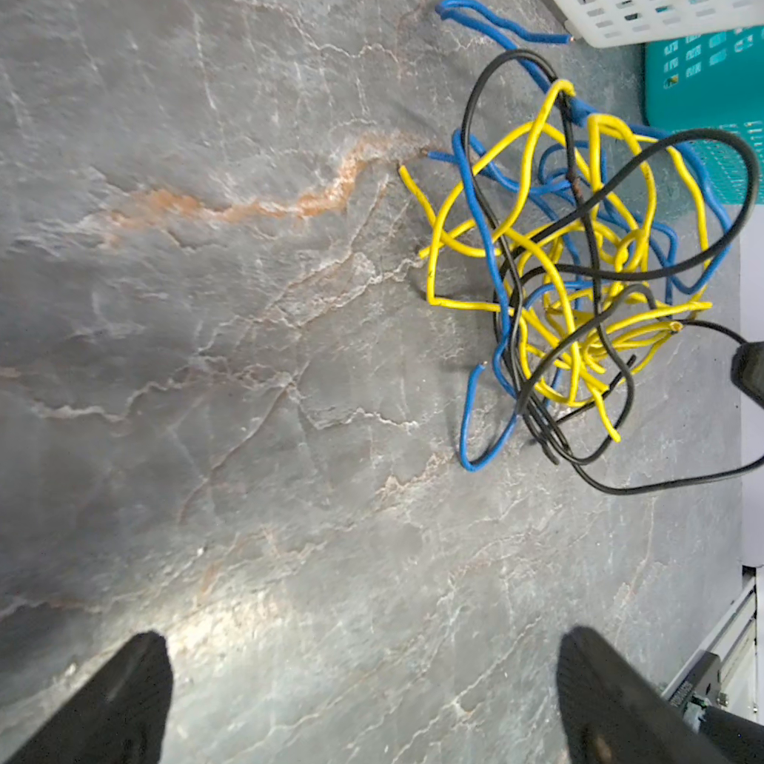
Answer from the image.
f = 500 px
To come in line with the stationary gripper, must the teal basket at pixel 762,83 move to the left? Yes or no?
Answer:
Yes
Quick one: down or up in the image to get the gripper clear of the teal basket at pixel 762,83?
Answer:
Down
